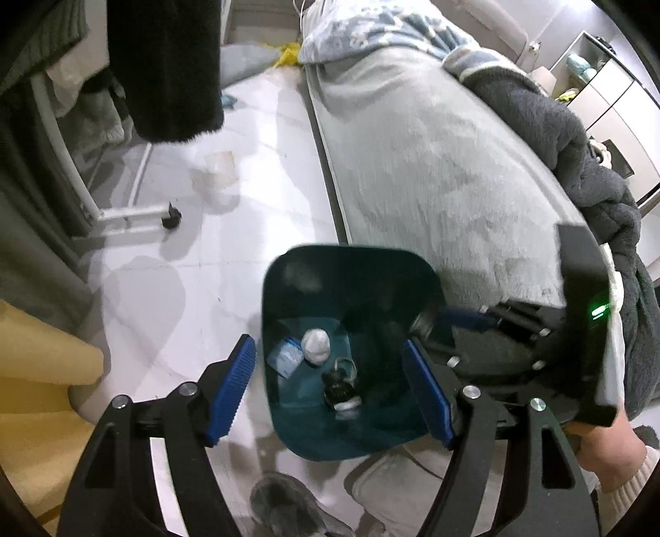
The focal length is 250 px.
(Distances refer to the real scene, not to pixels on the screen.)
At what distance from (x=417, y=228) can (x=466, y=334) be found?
15.6cm

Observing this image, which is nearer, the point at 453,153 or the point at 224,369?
the point at 224,369

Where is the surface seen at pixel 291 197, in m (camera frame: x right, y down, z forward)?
(-0.097, -0.200, 0.640)

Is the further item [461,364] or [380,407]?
[380,407]

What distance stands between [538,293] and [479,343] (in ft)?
0.285

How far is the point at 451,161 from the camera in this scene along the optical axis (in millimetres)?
274

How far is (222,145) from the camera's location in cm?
64.4

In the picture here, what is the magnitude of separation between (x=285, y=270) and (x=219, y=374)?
0.678 feet

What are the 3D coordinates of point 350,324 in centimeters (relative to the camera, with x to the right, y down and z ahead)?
(4.8, 10.7, 52.3)

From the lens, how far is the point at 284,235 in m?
0.589

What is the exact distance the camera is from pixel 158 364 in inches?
15.48

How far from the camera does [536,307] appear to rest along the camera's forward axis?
168mm

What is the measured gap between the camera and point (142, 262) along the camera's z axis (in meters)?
0.453

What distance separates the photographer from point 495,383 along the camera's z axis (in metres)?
0.122

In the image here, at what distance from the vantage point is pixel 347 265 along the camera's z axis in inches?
12.67

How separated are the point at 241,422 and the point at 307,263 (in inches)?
13.80

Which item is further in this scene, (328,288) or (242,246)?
(242,246)
